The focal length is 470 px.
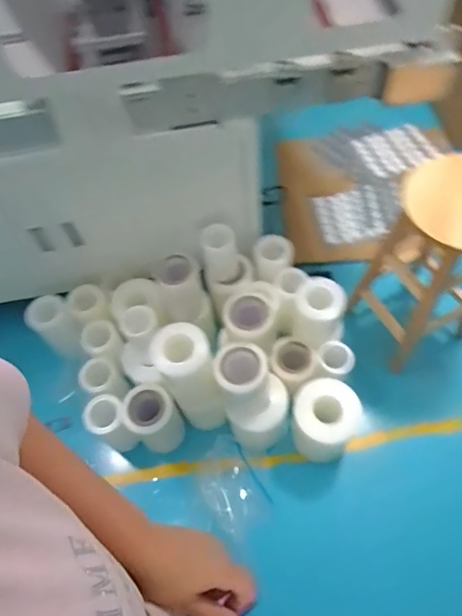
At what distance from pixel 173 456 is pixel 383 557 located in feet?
2.145

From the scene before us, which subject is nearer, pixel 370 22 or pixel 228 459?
pixel 370 22

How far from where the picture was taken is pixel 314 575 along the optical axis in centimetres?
130.4

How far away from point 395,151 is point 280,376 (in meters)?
1.160

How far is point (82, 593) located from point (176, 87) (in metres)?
1.064

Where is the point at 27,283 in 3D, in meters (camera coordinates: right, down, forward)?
(-0.677, -0.081, 1.552)

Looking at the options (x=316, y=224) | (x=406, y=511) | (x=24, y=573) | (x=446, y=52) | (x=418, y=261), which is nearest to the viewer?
(x=24, y=573)

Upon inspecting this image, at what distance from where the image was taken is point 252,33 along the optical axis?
1.173 m

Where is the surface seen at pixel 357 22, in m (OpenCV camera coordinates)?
(0.274, -0.620, 1.011)

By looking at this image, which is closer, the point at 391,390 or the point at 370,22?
the point at 370,22

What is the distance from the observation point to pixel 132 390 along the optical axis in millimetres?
1289

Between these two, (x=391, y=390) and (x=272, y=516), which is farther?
(x=391, y=390)

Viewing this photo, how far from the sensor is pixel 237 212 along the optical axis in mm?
1432

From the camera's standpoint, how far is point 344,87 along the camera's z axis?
3.545ft

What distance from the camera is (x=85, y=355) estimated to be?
4.784ft

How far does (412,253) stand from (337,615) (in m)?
1.088

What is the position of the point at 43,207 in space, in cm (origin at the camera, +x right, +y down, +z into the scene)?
(-52.6, -28.3, 131.0)

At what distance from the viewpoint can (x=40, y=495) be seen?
28.6cm

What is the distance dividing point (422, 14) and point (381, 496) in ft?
4.124

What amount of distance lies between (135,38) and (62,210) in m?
0.520

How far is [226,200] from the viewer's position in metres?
1.341

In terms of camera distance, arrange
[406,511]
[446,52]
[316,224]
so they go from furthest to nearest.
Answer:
[316,224] → [406,511] → [446,52]

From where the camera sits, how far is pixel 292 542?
1.337 metres
